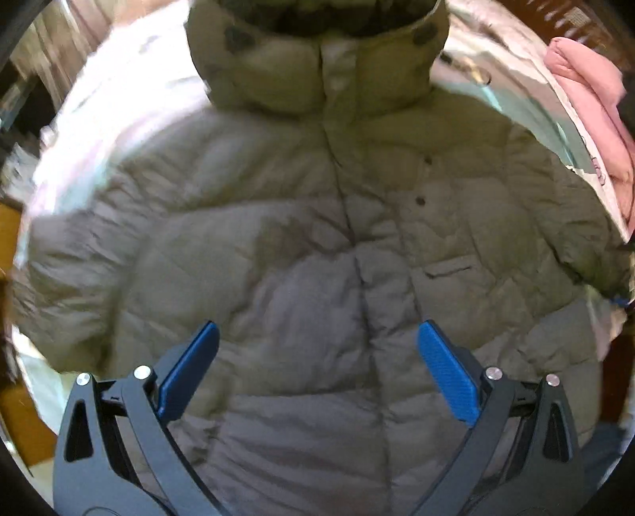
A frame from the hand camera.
<question>Where in the image can you see the hood?</question>
<answer>(317, 51)</answer>
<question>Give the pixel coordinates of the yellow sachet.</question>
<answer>can't see any yellow sachet</answer>
